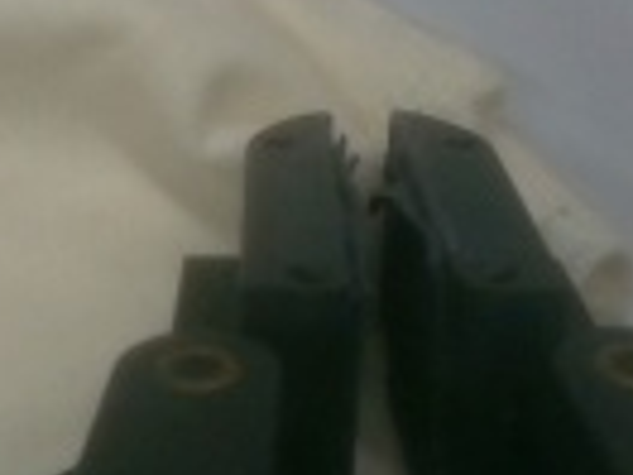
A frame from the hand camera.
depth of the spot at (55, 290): 9.6 centimeters
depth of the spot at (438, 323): 7.7 centimeters
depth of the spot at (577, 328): 7.6 centimeters
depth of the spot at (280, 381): 7.5 centimeters
